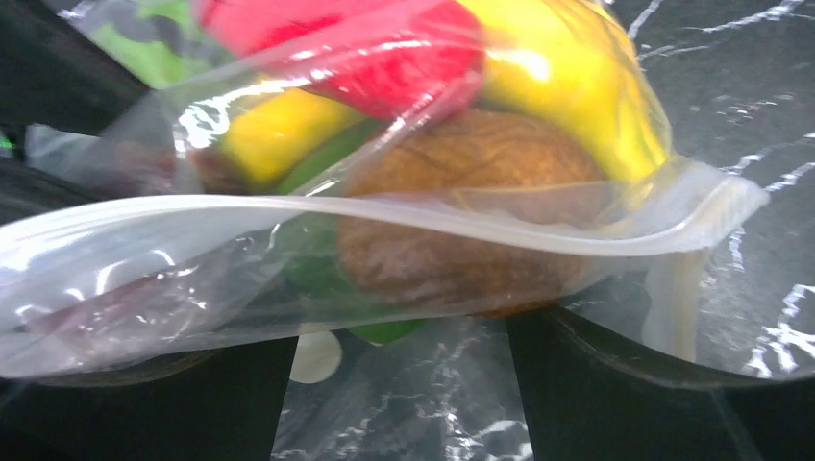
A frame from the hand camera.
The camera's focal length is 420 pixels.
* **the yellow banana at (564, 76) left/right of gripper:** right
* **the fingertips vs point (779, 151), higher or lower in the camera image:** lower
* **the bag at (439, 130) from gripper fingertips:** 70mm
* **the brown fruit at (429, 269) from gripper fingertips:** 54mm
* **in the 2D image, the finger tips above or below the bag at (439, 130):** below
